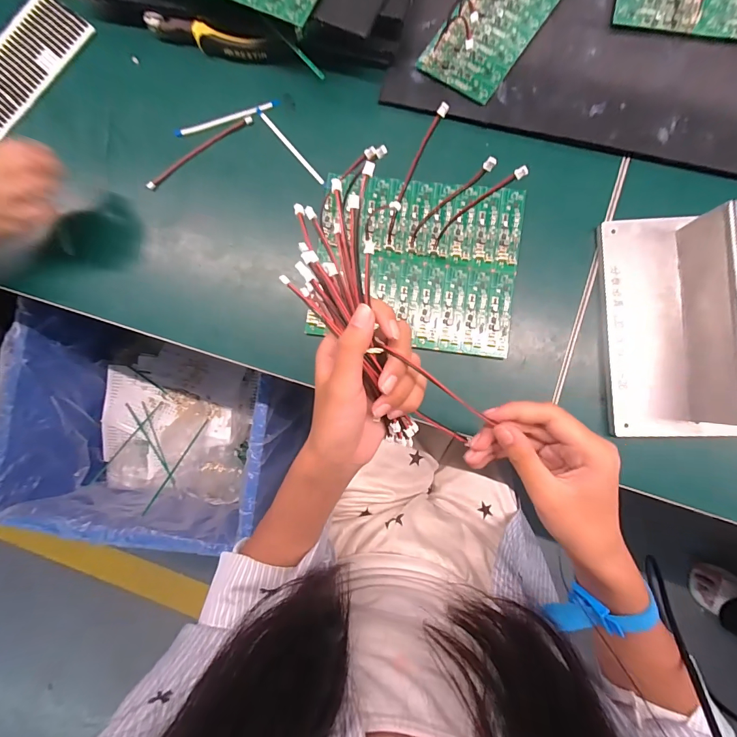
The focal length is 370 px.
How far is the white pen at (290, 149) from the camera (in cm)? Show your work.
Opposite edges: (259, 112), (323, 184)
True size across the view ≈ 10.3 cm
Size in pixels = sqrt((323 - 259)^2 + (184 - 112)^2) = 96 px
Distance from the camera = focal length * true size / size in pixels = 370 * 10.3 / 96 = 39.7 cm
